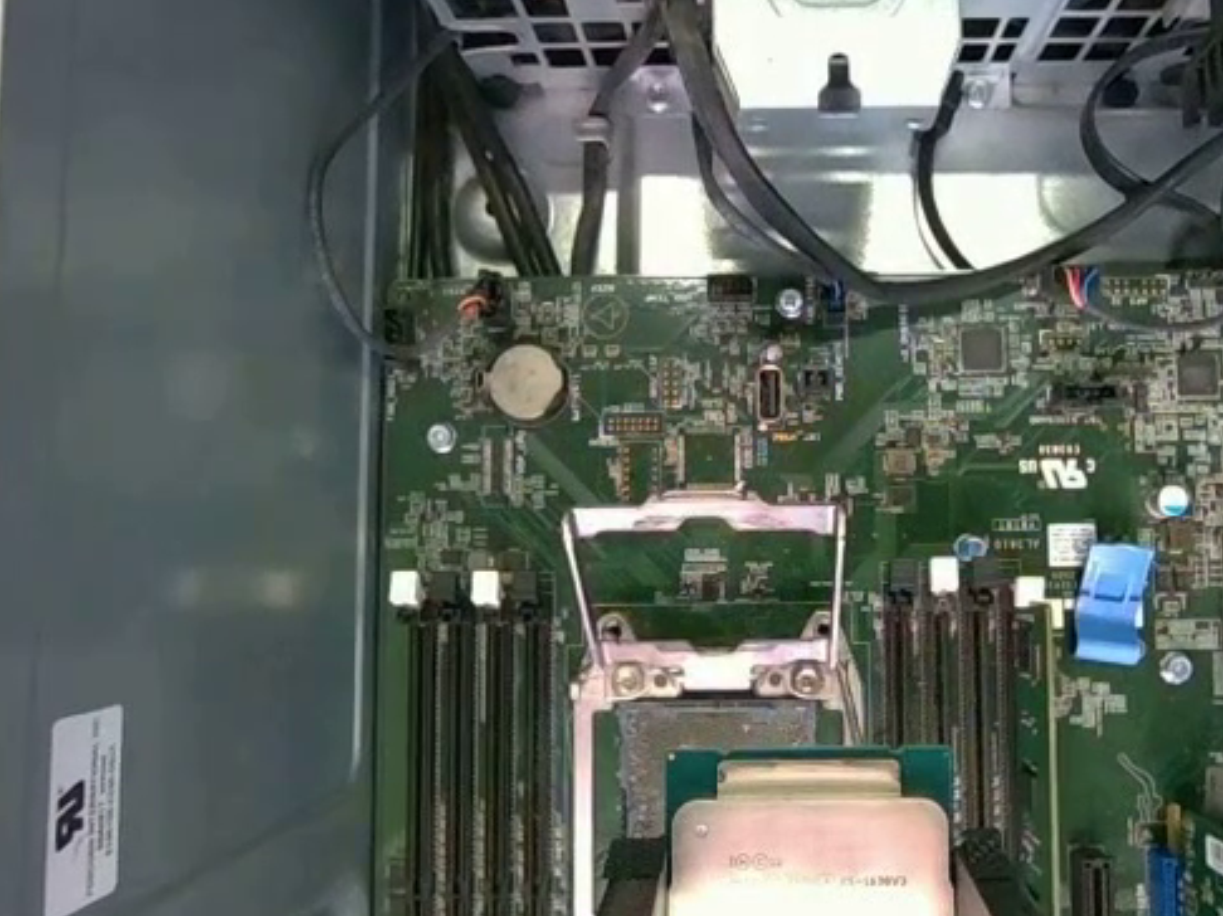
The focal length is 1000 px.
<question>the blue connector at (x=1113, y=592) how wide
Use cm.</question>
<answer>1.7 cm</answer>
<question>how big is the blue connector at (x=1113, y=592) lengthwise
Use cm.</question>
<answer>3.1 cm</answer>
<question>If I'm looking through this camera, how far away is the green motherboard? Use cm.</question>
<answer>26.8 cm</answer>
